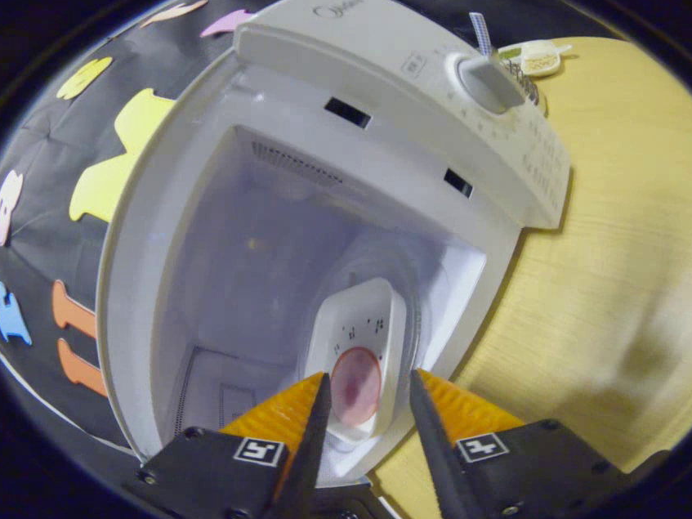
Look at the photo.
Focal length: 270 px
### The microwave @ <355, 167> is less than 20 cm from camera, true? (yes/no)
yes

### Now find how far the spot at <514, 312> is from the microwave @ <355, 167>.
around 17.7 cm

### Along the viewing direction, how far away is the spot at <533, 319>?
around 16.1 cm

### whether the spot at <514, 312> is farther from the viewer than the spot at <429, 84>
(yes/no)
yes

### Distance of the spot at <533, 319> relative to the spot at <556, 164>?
around 13.9 cm

